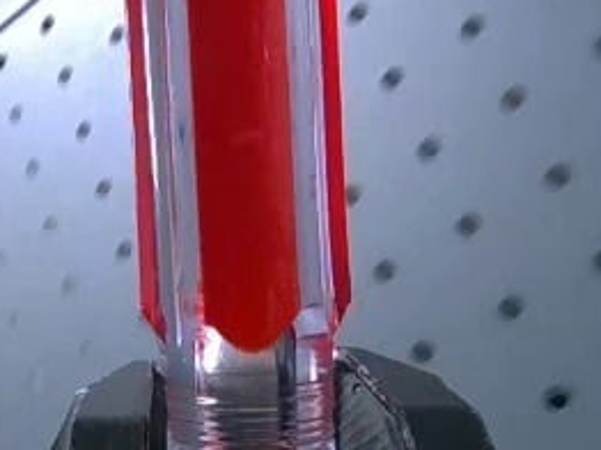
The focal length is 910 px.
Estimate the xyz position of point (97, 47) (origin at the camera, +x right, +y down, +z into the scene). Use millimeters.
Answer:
(-74, -64, 327)

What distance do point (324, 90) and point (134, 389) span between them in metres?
0.038

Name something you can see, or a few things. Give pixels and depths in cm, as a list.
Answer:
- screwdriver (239, 97): 9.6 cm

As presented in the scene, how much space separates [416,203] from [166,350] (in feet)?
0.552

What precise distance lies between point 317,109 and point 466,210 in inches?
6.36

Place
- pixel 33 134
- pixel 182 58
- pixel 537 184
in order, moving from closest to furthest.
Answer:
pixel 182 58, pixel 537 184, pixel 33 134

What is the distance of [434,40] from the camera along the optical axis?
0.896ft

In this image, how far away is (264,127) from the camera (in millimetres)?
96

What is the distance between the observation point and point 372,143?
0.273 meters

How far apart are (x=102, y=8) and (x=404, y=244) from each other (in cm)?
15.0

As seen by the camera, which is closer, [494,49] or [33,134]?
[494,49]

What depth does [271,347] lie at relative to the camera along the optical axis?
0.097 metres

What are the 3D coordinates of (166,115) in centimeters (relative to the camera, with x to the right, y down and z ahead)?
(-1.5, -1.2, 9.8)

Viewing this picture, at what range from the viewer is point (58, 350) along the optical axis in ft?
0.972

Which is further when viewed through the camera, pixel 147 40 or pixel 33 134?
pixel 33 134

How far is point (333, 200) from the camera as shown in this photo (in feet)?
0.332

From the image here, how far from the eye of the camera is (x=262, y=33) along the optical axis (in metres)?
0.096

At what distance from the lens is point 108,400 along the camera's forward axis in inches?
3.45
